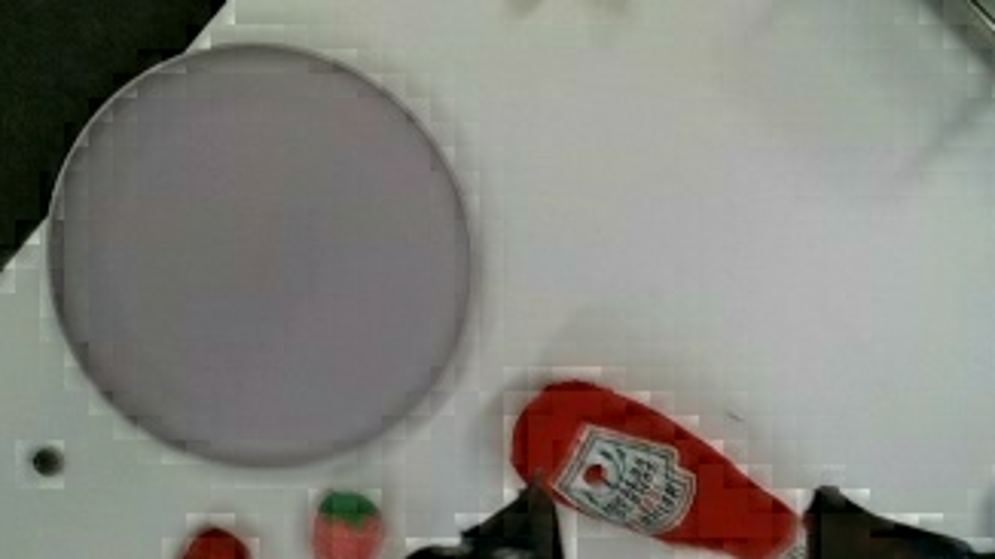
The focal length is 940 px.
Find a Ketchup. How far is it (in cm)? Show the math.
Position in the image: (654, 490)
Endpoints: (641, 533), (692, 431)
Span in pixels = sqrt((692 - 641)^2 + (533 - 431)^2) = 114 px
Real span: about 6.8 cm
Depth = focal length * real span / span in pixels = 940 * 6.8 / 114 = 56.1 cm
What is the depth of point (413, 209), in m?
0.579
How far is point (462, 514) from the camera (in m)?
0.590
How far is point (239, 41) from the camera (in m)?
0.570
